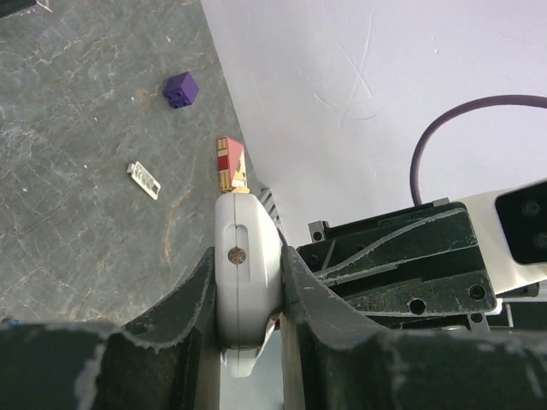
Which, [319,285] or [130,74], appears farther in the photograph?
[130,74]

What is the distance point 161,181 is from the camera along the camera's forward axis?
1.596 feet

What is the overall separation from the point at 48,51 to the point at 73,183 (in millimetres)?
130

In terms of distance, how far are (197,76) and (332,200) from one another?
1.238 feet

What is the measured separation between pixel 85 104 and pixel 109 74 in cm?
6.0

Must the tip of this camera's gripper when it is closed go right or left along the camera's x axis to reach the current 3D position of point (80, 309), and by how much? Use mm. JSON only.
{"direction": "left", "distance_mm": 179}

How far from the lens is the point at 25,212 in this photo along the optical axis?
31.0 centimetres

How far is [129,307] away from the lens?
0.41 m

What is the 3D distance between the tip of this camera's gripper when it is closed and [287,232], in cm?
72.9

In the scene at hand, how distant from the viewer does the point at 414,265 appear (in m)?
0.20

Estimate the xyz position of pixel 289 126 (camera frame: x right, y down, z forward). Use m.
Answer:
(0.031, -0.158, 0.749)

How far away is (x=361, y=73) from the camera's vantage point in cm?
66.8

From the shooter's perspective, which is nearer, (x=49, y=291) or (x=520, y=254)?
(x=520, y=254)

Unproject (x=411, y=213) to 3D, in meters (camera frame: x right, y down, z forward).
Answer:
(0.082, 0.005, 0.224)

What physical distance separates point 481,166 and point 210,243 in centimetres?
50.7

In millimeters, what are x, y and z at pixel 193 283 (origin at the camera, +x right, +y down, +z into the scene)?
(-22, 21, 100)

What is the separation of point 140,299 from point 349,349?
1.401 ft

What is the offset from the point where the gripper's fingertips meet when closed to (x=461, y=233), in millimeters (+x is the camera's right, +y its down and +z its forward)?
(110, -4, 54)

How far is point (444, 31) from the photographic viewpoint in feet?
1.98

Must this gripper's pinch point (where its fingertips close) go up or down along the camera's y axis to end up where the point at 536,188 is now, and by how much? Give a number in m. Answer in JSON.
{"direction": "up", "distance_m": 0.028}

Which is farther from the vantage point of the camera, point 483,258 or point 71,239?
point 71,239

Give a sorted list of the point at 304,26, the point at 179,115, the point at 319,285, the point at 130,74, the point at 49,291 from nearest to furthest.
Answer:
the point at 319,285, the point at 49,291, the point at 130,74, the point at 179,115, the point at 304,26

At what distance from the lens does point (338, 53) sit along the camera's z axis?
662 millimetres

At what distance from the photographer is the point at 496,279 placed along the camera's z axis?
0.708ft

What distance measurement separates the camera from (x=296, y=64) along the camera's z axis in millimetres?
689

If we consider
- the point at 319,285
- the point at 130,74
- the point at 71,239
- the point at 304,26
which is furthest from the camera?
the point at 304,26

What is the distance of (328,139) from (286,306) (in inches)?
26.08
